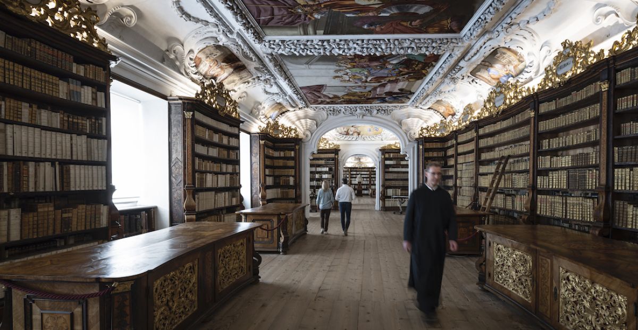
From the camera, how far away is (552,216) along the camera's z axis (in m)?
5.47

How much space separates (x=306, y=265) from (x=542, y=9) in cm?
528

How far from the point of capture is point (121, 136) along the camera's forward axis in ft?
20.0

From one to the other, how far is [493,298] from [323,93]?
738 cm

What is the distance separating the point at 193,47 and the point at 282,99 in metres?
4.70

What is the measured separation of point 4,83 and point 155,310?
239 cm

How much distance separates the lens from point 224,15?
5.17 m

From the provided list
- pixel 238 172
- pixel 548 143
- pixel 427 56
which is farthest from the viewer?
pixel 238 172

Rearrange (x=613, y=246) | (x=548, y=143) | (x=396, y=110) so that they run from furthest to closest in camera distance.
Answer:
(x=396, y=110) → (x=548, y=143) → (x=613, y=246)

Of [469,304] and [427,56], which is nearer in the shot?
[469,304]

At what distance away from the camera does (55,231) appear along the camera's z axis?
11.5 ft

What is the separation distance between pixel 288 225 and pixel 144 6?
4.83 meters

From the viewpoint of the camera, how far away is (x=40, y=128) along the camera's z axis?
3404 millimetres

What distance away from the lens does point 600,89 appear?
4230 millimetres

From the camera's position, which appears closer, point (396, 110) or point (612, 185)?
point (612, 185)

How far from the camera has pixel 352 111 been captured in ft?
40.7

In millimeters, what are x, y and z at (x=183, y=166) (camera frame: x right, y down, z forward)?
(-2460, 29, 6219)

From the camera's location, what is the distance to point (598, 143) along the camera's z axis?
4.54 meters

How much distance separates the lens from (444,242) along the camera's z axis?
340cm

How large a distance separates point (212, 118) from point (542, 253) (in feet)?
20.4

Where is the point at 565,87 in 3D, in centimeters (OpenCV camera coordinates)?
(370, -117, 516)

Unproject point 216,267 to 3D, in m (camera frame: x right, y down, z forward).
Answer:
(-1.11, 1.10, 3.70)

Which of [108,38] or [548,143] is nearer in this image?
[108,38]
